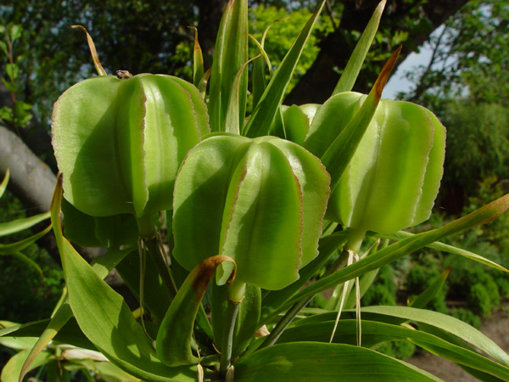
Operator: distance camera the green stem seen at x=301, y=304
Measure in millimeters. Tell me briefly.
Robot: About 148 millimeters.
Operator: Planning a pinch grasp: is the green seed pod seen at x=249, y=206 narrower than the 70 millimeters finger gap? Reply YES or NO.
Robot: YES
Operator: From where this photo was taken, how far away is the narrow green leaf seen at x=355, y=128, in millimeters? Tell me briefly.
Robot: It's about 126 millimeters away.
